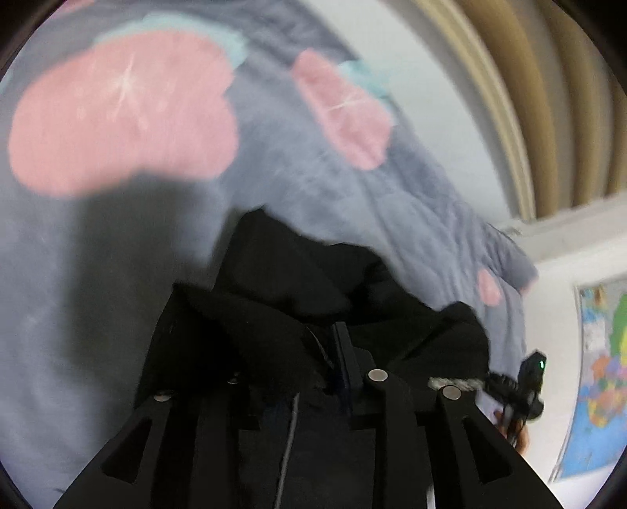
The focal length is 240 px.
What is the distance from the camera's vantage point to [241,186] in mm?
167

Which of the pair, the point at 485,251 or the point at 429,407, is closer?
the point at 429,407

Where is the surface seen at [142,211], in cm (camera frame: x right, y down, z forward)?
(-9.9, -3.3, 11.5)

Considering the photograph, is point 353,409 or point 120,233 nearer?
point 353,409

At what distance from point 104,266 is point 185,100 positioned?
5.30 inches

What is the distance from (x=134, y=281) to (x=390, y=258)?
28.2cm

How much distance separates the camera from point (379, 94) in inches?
13.02

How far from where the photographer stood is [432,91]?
0.36 metres

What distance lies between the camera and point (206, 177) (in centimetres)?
14.7

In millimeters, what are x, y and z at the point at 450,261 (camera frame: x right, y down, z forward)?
(306, -11, 467)

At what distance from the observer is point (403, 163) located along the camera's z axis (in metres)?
0.38

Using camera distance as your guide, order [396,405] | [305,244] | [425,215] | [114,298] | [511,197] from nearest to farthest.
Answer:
[396,405] → [114,298] → [305,244] → [425,215] → [511,197]

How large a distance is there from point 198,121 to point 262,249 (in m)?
0.11

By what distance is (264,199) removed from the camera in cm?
18.1

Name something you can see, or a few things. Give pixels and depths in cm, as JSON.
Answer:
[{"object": "fuzzy grey blanket", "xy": [353, 188], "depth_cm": 27.0}]

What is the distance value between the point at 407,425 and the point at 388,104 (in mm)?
463

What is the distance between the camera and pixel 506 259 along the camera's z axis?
2.061 feet

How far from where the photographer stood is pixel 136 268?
11.1 centimetres
